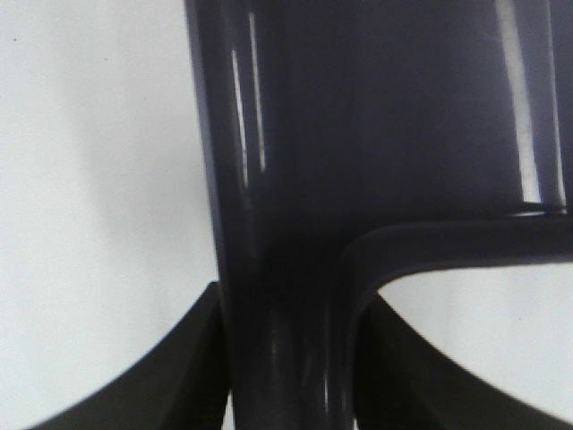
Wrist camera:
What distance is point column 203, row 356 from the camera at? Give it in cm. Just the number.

8.1

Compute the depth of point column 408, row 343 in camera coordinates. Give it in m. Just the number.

0.086

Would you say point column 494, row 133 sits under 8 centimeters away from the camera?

No.

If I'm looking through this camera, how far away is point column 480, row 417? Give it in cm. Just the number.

6.2

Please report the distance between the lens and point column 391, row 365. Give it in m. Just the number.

0.086

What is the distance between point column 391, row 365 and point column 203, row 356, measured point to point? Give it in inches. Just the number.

1.4

